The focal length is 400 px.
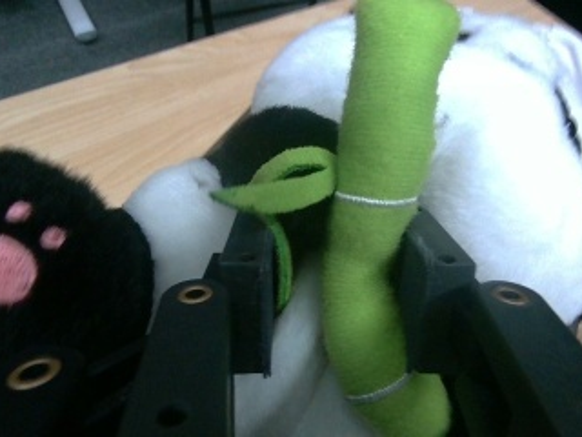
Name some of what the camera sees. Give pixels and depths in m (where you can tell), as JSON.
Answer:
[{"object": "green leaf", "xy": [286, 186]}, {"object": "green bamboo stalk", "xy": [375, 219], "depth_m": 0.084}]

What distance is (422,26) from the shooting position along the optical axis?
0.256 feet

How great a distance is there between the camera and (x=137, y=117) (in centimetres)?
35.9

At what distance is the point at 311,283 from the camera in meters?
0.107

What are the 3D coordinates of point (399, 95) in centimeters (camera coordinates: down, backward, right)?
(-2.7, -8.6, 2.4)

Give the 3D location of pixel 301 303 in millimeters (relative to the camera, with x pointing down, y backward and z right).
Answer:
(22, -105, 3)

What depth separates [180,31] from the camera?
4.559 ft

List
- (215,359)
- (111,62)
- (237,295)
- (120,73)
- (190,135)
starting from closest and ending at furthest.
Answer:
1. (215,359)
2. (237,295)
3. (190,135)
4. (120,73)
5. (111,62)

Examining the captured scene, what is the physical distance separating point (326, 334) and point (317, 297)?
0.039 ft

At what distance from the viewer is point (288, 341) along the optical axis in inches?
4.16

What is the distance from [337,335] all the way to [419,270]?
24 mm

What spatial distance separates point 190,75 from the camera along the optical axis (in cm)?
39.0

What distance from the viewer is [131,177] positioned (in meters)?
0.326

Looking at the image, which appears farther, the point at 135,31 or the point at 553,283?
the point at 135,31

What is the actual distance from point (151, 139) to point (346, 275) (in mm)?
303

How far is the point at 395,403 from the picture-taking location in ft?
0.317

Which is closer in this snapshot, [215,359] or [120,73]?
[215,359]
